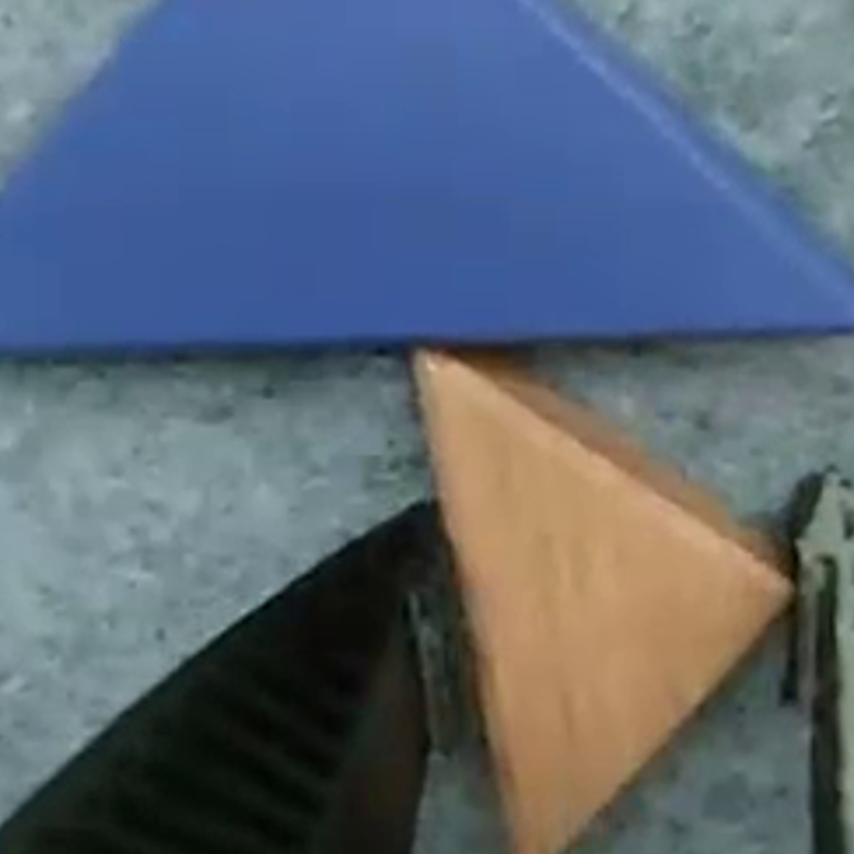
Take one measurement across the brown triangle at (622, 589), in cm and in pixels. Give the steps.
True size ≈ 2.3 cm
Edge pixels: (463, 620), (783, 558)
Size in pixels = √((783 - 463)² + (620 - 558)²) = 326 px
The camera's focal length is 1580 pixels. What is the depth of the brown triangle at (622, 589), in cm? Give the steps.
Depth = focal length · true size / size in pixels = 1580 · 2.3 / 326 = 11.1 cm
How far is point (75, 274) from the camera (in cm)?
10.1
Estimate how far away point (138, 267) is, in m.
0.100
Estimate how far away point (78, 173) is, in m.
0.098
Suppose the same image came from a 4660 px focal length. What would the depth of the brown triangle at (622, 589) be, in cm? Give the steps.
Depth = focal length · true size / size in pixels = 4660 · 2.3 / 326 = 32.9 cm
